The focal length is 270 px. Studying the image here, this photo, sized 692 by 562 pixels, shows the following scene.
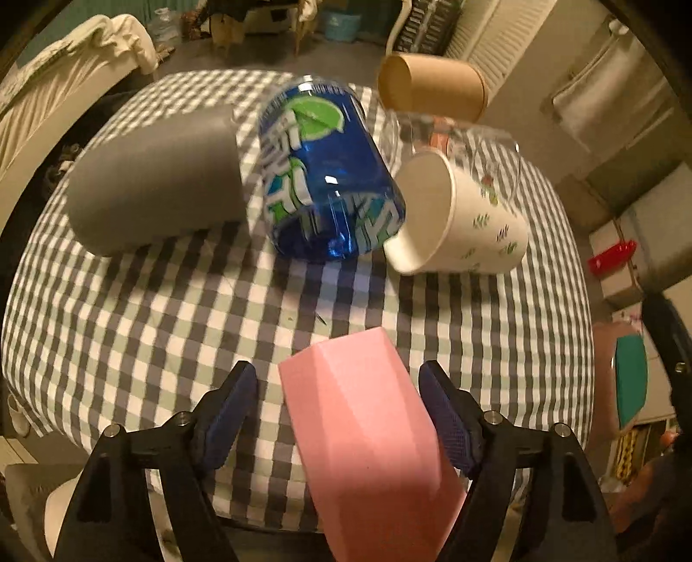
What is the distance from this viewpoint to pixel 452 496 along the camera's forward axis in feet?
0.25

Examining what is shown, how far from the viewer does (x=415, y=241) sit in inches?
5.44

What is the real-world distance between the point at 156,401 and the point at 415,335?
0.492ft

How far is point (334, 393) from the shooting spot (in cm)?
9.0

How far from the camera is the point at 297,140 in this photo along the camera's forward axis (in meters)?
0.10

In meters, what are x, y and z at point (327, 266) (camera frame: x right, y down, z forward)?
(-0.005, -0.017, 0.154)

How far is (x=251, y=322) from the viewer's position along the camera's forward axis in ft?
0.44

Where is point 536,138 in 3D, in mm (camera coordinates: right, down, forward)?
(914, -721, 788)

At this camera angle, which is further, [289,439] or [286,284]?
[286,284]

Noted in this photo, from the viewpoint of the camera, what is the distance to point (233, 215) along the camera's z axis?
0.13 metres

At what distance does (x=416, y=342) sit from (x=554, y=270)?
191 millimetres

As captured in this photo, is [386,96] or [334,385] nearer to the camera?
[334,385]

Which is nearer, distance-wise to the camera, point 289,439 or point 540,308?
point 289,439

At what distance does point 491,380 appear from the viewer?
5.92 inches

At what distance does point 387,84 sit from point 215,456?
31.4 centimetres

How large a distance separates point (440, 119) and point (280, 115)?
106 millimetres

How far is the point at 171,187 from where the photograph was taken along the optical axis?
0.317 ft
